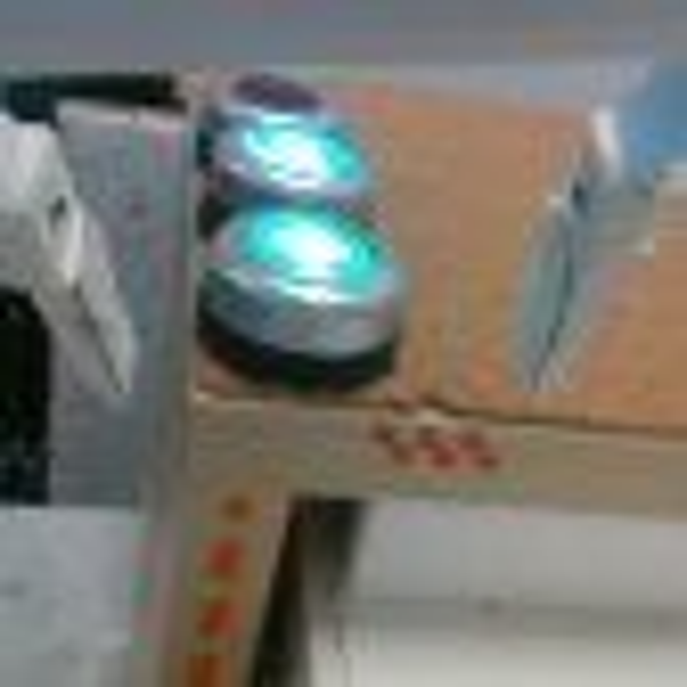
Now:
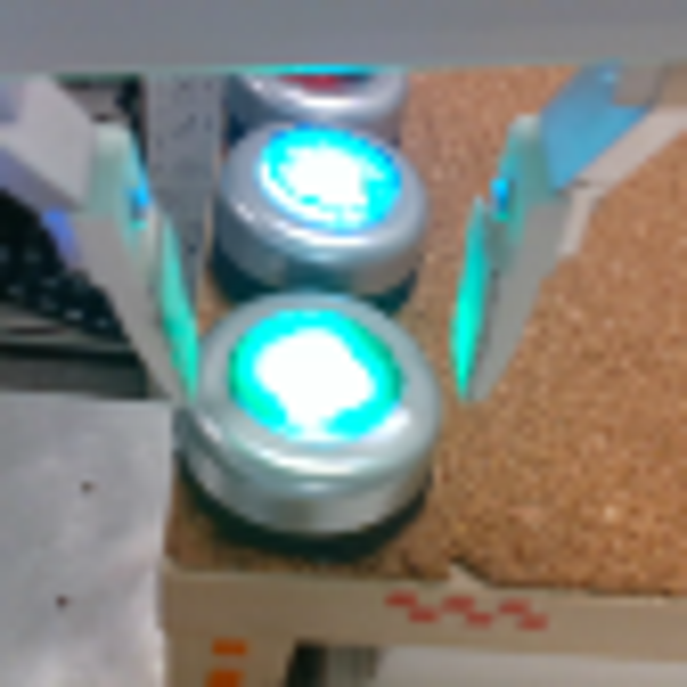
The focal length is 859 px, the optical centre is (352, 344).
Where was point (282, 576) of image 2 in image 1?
[290, 406]
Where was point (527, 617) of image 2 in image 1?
[483, 454]
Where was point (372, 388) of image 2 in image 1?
[354, 254]
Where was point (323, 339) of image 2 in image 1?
[313, 226]
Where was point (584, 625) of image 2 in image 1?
[526, 460]
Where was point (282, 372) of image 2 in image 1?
[286, 241]
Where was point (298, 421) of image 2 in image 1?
[303, 268]
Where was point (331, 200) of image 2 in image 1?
[303, 160]
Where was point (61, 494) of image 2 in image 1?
out of view
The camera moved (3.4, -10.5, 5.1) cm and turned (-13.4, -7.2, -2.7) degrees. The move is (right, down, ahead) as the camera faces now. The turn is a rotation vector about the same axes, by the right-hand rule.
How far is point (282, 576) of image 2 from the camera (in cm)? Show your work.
In image 1: (290, 406)
Lens distortion: small
Without the rotation = (290, 406) rotated by (13.4, 7.2, 2.7) degrees = (400, 203)
Disparity in y = 203 − 576 = -373 px
Pixels from centre = 203 − 344 = -141 px
Depth = (focal length × move down − pixels from centre × move ahead) / disparity = (859 × (-10.5) − (-141) × 5.1) / (-373) = (-9019.5 − (-719.1)) / (-373) = -8300.4 / (-373) = 22.3 cm
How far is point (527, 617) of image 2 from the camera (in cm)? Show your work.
In image 1: (483, 454)
Lens distortion: small
Without the rotation = (483, 454) rotated by (13.4, 7.2, 2.7) degrees = (595, 261)
Disparity in y = 261 − 617 = -356 px
Pixels from centre = 261 − 344 = -83 px
Depth = (focal length × move down − pixels from centre × move ahead) / disparity = (859 × (-10.5) − (-83) × 5.1) / (-356) = (-9019.5 − (-423.3)) / (-356) = -8596.2 / (-356) = 24.1 cm
